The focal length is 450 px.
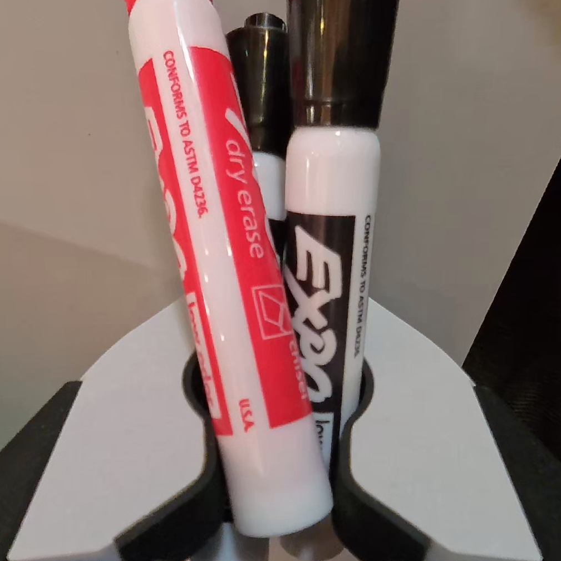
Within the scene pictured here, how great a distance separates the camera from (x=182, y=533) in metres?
0.066

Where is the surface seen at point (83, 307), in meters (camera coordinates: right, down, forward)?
(-0.063, 0.010, 0.145)

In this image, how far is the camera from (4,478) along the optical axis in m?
0.070

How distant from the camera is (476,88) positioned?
0.135 metres

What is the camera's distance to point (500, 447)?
7.6 centimetres

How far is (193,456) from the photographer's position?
0.073 meters

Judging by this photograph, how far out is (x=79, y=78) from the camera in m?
0.134

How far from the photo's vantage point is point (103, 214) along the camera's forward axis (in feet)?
0.460

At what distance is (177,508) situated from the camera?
6.4 centimetres

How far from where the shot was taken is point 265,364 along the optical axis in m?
0.073

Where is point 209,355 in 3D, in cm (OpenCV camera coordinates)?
(-1.2, 1.3, 7.5)

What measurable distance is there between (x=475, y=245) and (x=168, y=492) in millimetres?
118

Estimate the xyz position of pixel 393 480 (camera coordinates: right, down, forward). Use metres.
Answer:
(0.018, 0.033, 0.069)
